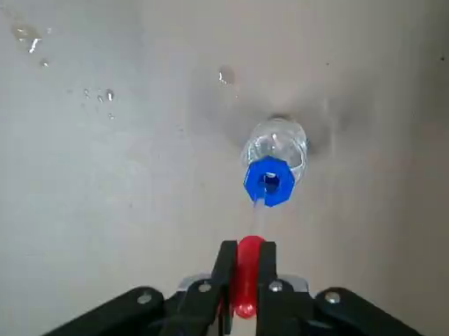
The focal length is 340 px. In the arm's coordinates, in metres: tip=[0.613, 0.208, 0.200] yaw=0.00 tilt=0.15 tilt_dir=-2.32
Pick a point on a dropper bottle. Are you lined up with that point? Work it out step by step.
Dropper bottle: pixel (274, 157)
Where the gripper would land: (270, 185)
Error right in the picture ≈ 0.002 m
Error up in the picture ≈ 0.019 m
Picture right, in the arm's axes = (cos(yaw), sin(yaw)) = (cos(0.00), sin(0.00)) = (1.000, 0.000)
Picture up, in the arm's axes = (-sin(yaw), cos(yaw)) = (0.000, 1.000)
Move = error right × picture right + error up × picture up = 0.002 × (1.000, 0.000) + 0.019 × (0.000, 1.000) = (0.002, 0.019) m
Goal = tip + move = (0.613, 0.208) + (0.002, 0.019) = (0.615, 0.227) m
Length of the move = √(0.002² + 0.019²) = 0.019 m
Lined up (within 0.02 m)? 0.019 < 0.02, so yes
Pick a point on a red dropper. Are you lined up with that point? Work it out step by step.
Red dropper: pixel (247, 264)
Where the gripper would land: (270, 185)
Error right in the picture ≈ 0.001 m
Error up in the picture ≈ 0.004 m
Picture right, in the arm's axes = (cos(yaw), sin(yaw)) = (cos(0.00), sin(0.00)) = (1.000, 0.000)
Picture up, in the arm's axes = (-sin(yaw), cos(yaw)) = (0.000, 1.000)
Move = error right × picture right + error up × picture up = 0.001 × (1.000, 0.000) + 0.004 × (0.000, 1.000) = (0.001, 0.004) m
Goal = tip + move = (0.613, 0.208) + (0.001, 0.004) = (0.614, 0.212) m
Length of the move = √(0.001² + 0.004²) = 0.004 m
Lined up (within 0.02 m)? 0.004 < 0.02, so yes
